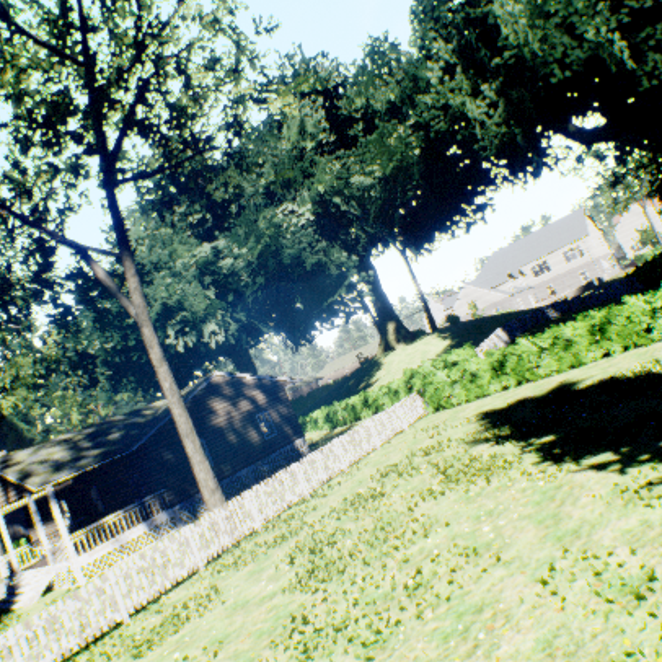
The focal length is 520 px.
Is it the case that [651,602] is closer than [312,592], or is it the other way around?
[651,602]

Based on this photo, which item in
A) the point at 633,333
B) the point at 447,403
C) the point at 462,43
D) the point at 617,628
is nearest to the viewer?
the point at 617,628

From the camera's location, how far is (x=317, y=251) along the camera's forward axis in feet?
126

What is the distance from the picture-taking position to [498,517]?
403 inches

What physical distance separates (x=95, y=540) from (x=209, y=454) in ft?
23.3

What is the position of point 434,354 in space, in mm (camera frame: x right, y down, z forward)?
(8890, 1974, 45911)

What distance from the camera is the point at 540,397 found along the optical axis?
1977 cm

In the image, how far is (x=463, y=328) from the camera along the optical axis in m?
49.7

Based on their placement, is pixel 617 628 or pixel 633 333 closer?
pixel 617 628

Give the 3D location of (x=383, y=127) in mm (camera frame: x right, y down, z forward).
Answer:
(4062, -15954, 40617)

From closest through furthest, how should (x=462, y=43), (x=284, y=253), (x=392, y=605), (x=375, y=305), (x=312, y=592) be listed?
(x=392, y=605)
(x=312, y=592)
(x=462, y=43)
(x=284, y=253)
(x=375, y=305)

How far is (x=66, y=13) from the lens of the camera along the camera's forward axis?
15.0 meters

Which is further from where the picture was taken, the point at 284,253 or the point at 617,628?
the point at 284,253

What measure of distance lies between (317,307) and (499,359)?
61.4ft

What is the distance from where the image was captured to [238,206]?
131 ft

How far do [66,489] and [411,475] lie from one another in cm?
2610

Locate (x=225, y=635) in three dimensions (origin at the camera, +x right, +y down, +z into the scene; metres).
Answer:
(-2.06, 5.86, 10.17)

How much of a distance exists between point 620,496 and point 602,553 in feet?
6.09

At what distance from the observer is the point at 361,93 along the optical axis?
46615 millimetres

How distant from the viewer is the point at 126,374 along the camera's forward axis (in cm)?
4177

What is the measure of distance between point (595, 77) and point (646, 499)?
23.3 metres

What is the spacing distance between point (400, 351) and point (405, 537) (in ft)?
134

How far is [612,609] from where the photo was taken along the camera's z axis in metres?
6.19
